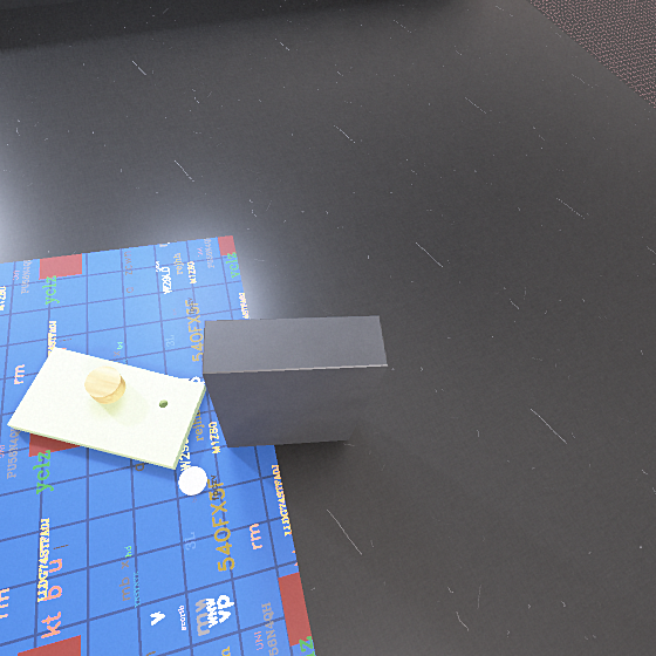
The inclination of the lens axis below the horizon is 60 degrees.
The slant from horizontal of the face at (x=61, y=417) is 0 degrees.
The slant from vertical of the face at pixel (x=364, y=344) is 90 degrees.
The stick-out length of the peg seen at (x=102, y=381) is 18 millimeters.
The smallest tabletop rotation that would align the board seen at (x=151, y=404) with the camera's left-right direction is 13 degrees.
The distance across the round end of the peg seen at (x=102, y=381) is 31 millimeters.
